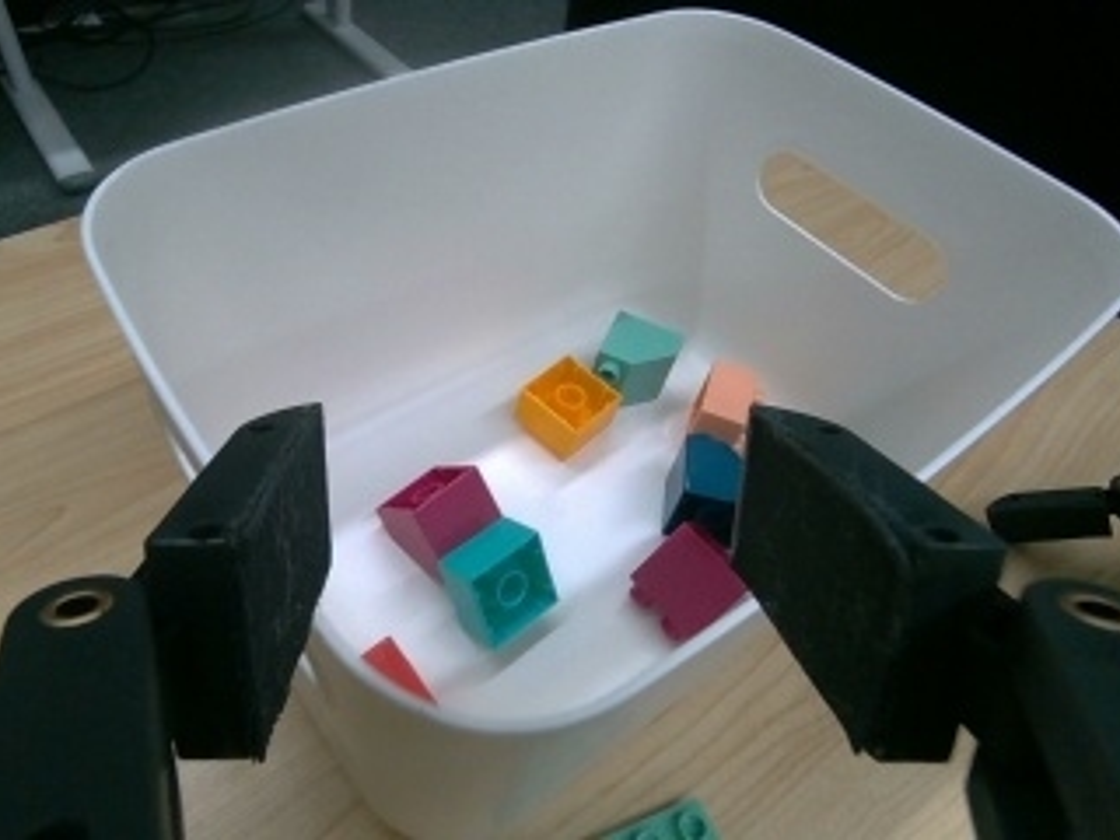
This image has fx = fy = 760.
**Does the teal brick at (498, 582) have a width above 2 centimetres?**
Yes

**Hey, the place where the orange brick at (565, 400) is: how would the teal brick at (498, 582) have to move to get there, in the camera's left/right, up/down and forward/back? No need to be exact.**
Right: 3 centimetres, up: 6 centimetres, forward: 7 centimetres

